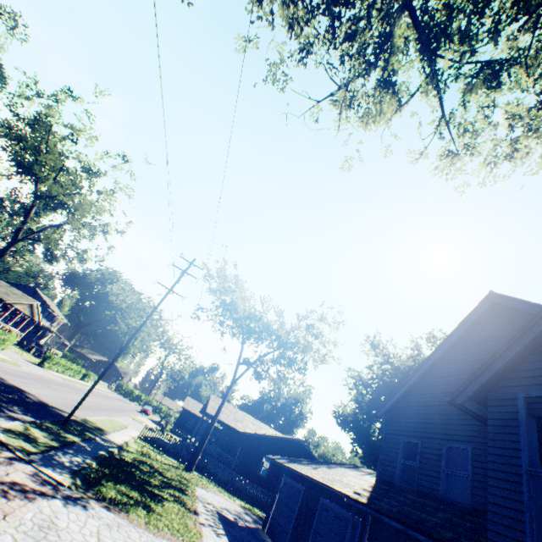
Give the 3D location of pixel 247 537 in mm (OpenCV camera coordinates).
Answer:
(-1144, 13084, 13312)

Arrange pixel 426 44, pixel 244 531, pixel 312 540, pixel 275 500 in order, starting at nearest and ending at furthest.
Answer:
pixel 426 44 → pixel 312 540 → pixel 244 531 → pixel 275 500

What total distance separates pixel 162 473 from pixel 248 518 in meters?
6.44

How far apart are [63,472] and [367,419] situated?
128 feet

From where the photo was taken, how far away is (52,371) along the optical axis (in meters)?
36.7

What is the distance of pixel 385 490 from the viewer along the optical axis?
31.4 ft

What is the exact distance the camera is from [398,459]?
10.3 m

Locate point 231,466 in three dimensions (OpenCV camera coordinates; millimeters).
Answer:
(-4030, 19977, 27734)

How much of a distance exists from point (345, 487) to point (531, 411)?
7.45m

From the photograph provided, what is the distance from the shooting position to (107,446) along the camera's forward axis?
14781mm

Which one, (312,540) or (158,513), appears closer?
(158,513)

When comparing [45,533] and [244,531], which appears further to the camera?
[244,531]

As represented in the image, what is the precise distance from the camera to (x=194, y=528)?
34.9 ft

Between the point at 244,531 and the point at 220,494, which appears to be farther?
the point at 220,494

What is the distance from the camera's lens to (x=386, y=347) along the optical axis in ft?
132

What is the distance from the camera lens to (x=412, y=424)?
420 inches

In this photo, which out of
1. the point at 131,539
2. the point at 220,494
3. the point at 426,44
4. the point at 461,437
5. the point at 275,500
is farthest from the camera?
the point at 220,494

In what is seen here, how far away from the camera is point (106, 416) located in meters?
25.4

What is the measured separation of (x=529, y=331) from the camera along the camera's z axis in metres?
6.80

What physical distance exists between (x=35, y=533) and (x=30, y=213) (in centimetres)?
3093

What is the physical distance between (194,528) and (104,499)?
3.93m

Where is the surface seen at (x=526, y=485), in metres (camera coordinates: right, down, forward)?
(5.37, 4.51, 5.70)

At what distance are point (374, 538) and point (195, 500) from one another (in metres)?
9.70
